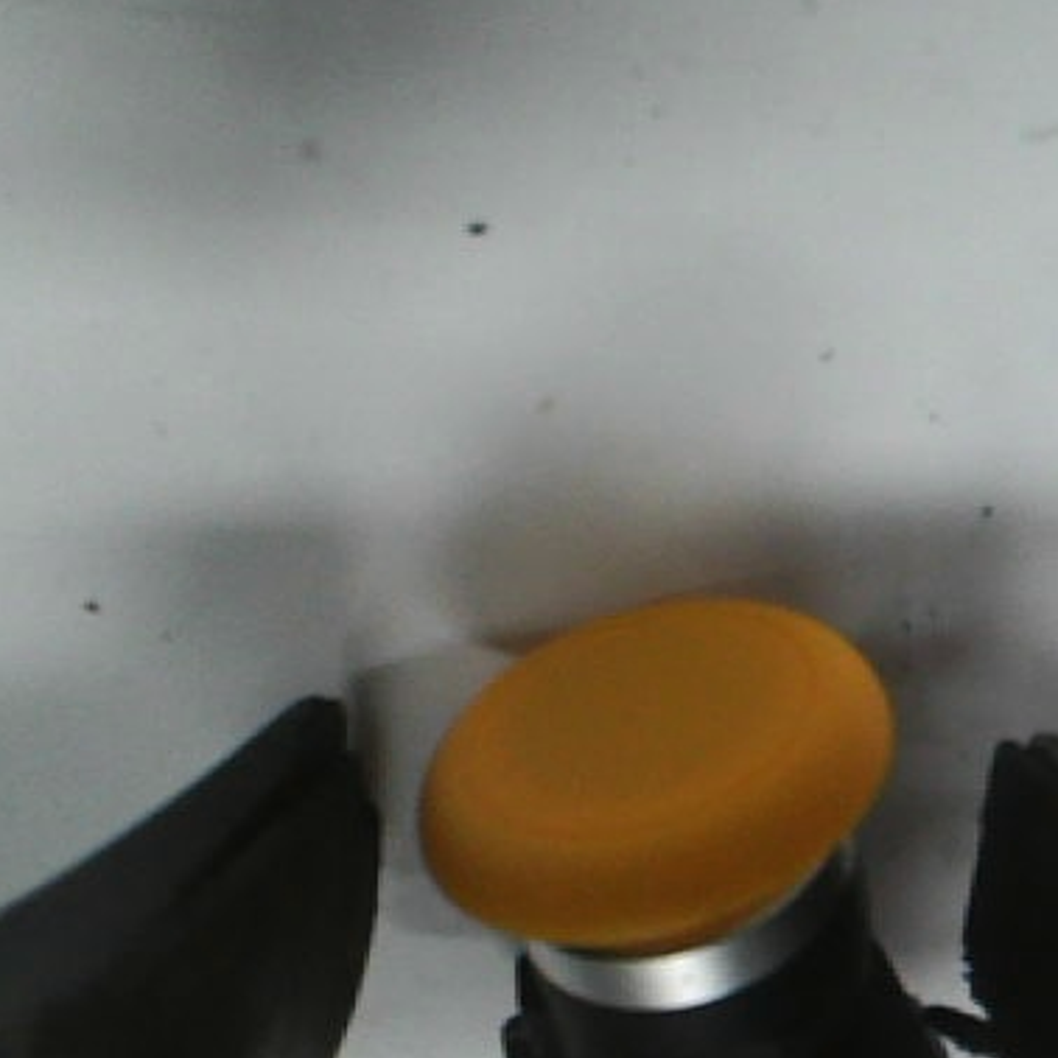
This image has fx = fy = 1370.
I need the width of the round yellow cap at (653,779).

Width-wise, the round yellow cap at (653,779) comes in at 37 mm.

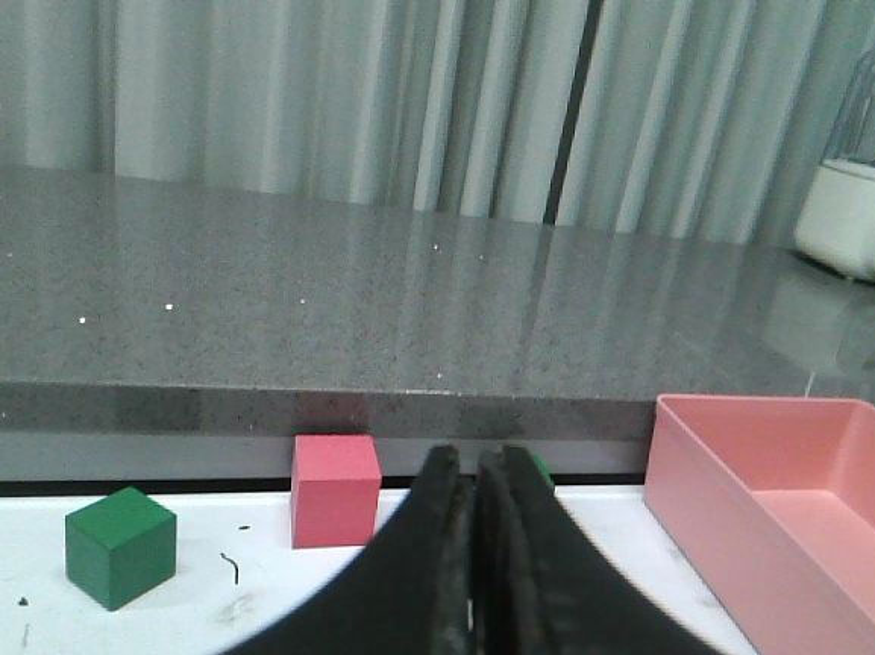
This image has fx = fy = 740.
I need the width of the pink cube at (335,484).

Width-wise, the pink cube at (335,484) comes in at 62 mm.

